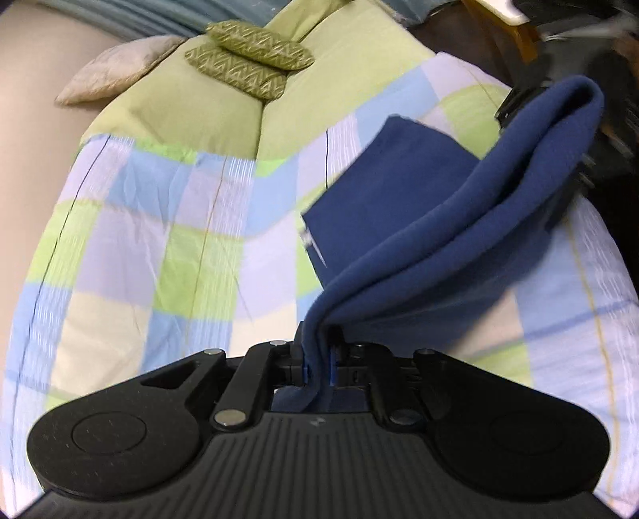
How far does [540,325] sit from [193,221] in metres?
0.555

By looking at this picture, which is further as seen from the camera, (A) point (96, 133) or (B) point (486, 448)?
(A) point (96, 133)

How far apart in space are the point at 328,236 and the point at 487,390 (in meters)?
0.325

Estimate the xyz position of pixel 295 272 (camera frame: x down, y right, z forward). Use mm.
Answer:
(18, -39, 453)

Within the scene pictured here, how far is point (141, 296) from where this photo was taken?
421mm

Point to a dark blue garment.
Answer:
(459,224)

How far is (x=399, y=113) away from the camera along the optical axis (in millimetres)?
401

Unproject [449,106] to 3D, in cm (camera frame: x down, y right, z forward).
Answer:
(-20.7, 17.3, 33.9)

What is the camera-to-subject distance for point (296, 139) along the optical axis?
69.0 centimetres

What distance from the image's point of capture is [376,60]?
59.1 cm

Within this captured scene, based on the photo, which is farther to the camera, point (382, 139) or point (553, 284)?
point (382, 139)

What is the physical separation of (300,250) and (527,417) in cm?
42.0

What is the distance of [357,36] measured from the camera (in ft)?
2.316

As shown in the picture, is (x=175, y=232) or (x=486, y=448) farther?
(x=175, y=232)

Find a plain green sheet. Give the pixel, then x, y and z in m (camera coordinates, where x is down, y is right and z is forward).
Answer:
(180,108), at (-0.391, -0.361, 0.639)

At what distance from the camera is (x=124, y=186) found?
0.466 metres

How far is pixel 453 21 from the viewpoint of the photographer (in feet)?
3.320

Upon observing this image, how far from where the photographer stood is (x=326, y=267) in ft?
1.202

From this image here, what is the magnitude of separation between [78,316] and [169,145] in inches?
16.12

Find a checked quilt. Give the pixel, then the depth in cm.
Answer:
(160,240), 47.9 cm

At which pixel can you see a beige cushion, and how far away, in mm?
(116, 68), 670 mm
